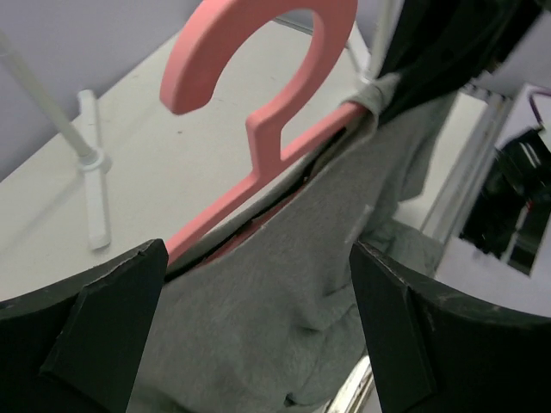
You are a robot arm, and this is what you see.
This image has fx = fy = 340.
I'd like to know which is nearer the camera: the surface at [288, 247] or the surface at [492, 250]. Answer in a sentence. Between the surface at [288, 247] and the surface at [492, 250], the lens is nearest to the surface at [288, 247].
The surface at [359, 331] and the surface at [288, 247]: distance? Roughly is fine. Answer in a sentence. The surface at [359, 331] and the surface at [288, 247] sit about 26 centimeters from each other.
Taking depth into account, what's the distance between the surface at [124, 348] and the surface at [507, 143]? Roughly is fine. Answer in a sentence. Measured point to point, the surface at [124, 348] and the surface at [507, 143] are 56 centimeters apart.
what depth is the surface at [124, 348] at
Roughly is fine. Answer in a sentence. Relative to the camera, the surface at [124, 348] sits at a depth of 11 centimeters.
